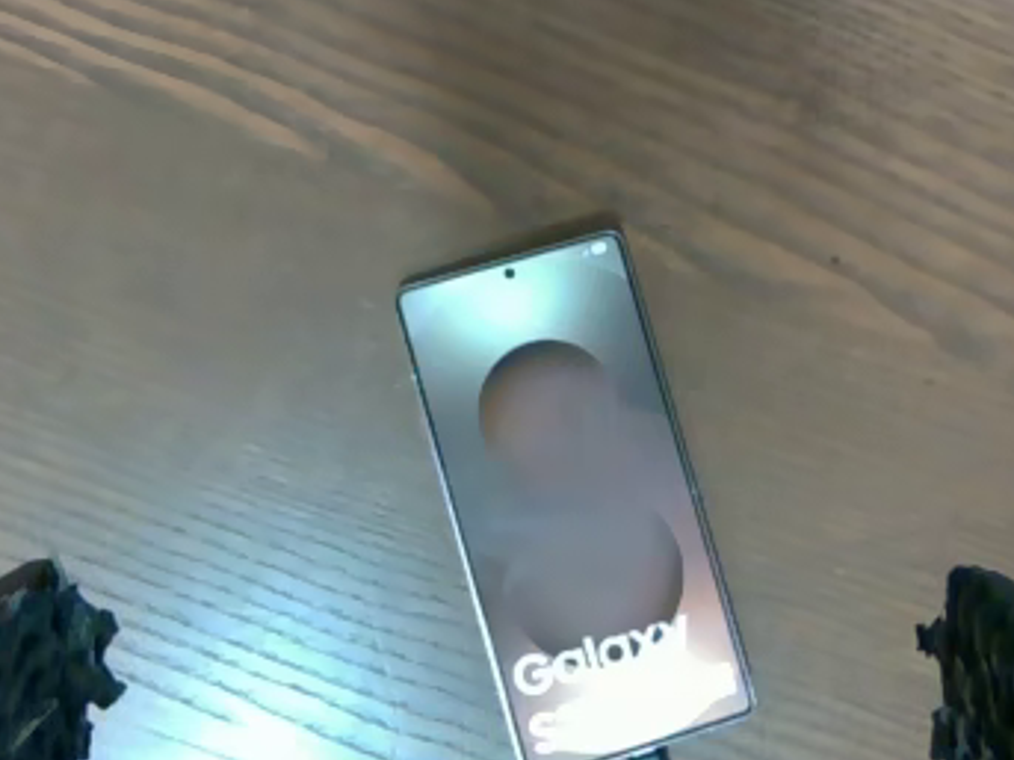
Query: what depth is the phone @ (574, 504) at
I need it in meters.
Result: approximately 0.311 meters
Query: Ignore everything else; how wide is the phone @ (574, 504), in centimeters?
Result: approximately 7.8 centimeters
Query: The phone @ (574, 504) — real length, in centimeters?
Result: approximately 16.2 centimeters
